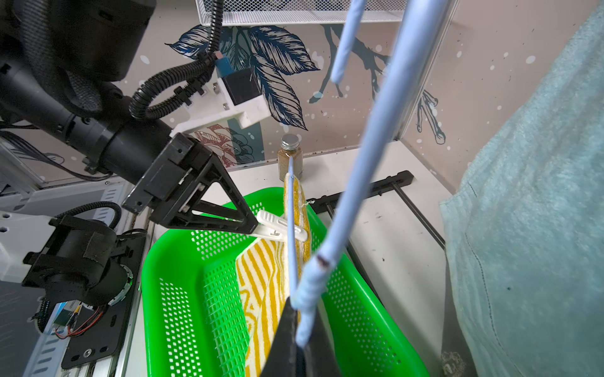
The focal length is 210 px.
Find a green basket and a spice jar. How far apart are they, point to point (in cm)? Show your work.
Green basket: pixel (196, 330), depth ≈ 32.5 cm
Spice jar: pixel (290, 150), depth ≈ 48.1 cm
Gap across the image ≈ 31.6 cm
Depth gap = 48.1 - 32.5 = 15.6 cm
Straight-line distance = √(gap across the image² + depth gap²) = √(31.6² + 15.6²) = 35.2 cm
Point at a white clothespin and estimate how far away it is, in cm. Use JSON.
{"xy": [271, 229], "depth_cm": 22.2}
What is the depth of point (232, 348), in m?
0.32
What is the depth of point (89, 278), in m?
0.29
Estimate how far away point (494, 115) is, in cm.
46.3
